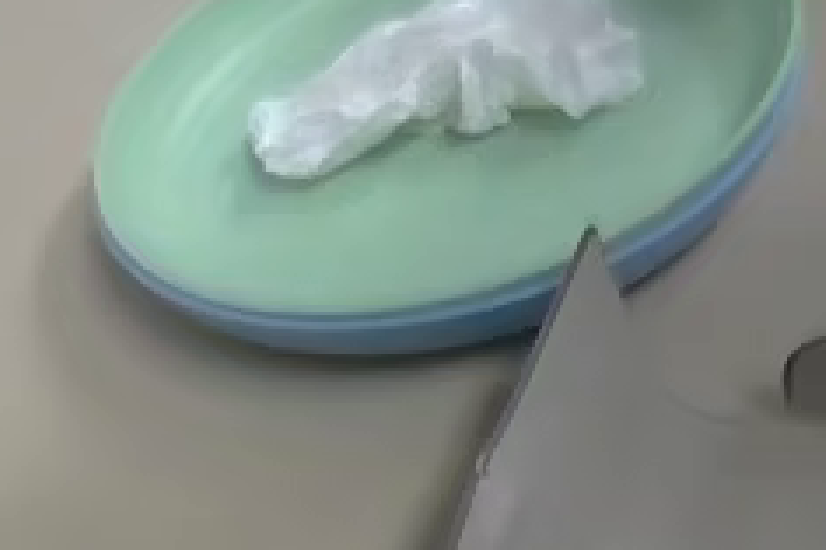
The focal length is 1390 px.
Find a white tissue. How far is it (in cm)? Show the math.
Pixel: (505, 43)
Endpoints: (250, 112), (626, 27)
Size in the image = sqrt((626 - 250)**2 + (112 - 27)**2) = 385 px
Actual size ~ 10.3 cm
Distance = focal length * actual size / size in the image = 1390 * 10.3 / 385 = 37.2 cm
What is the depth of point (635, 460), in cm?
27.8
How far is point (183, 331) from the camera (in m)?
0.34
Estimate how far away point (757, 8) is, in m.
0.36
